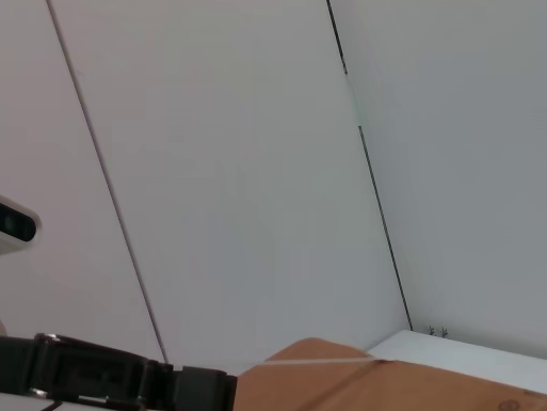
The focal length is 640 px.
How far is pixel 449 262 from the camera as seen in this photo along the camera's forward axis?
999mm

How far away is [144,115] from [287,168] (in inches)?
9.41

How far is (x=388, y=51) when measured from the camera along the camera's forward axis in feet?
3.13

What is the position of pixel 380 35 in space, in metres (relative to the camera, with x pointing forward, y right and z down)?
(0.958, 0.159, -0.253)

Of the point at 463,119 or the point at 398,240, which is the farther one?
the point at 398,240

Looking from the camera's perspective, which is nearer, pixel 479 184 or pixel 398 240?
pixel 479 184

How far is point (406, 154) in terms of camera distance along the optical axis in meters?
0.99

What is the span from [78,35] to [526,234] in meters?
0.63

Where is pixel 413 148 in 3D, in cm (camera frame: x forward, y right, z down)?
(97.9, 21.3, -8.6)

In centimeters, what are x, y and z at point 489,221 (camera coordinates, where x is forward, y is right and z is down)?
(90.4, 30.4, 2.2)

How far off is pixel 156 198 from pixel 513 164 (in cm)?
47.0

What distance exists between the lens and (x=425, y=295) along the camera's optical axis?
1.07m

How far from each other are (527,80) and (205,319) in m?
0.52

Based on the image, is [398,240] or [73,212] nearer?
[73,212]

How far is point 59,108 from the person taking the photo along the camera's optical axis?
2.562 ft

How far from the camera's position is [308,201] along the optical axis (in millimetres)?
1001

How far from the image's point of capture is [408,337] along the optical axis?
3.561 feet

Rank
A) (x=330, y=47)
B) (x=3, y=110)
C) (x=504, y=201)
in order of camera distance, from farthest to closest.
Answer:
(x=330, y=47) → (x=504, y=201) → (x=3, y=110)

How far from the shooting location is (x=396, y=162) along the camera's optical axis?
102.1 centimetres

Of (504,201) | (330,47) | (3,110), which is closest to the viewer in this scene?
(3,110)

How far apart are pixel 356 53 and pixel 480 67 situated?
9.14 inches

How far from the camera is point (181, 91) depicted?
87.2 centimetres

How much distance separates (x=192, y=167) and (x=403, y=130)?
0.33 meters
